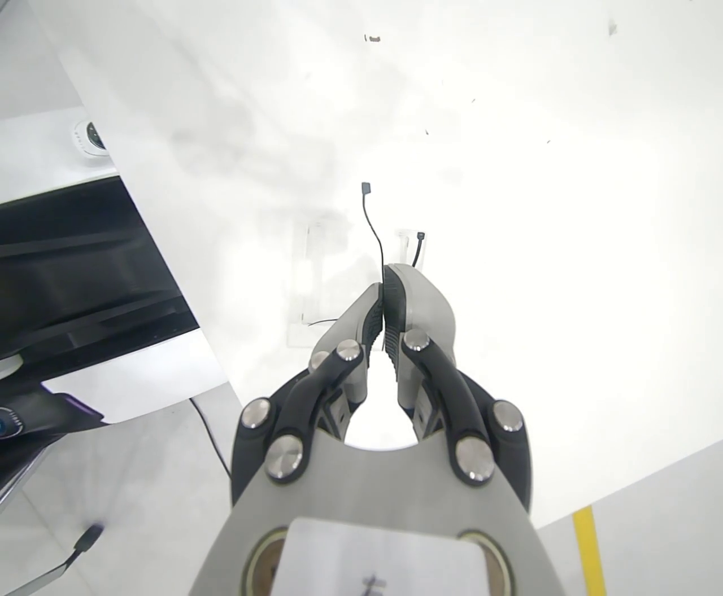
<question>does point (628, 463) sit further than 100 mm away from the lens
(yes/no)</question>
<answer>yes</answer>
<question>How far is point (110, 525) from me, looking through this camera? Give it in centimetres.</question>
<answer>approx. 92.7 cm</answer>
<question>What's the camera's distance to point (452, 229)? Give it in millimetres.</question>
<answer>approx. 229 mm</answer>
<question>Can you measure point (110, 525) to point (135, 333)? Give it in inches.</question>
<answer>approx. 39.9 in</answer>
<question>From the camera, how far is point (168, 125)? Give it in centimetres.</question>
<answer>approx. 18.9 cm</answer>
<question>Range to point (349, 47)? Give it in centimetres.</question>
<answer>approx. 19.6 cm</answer>
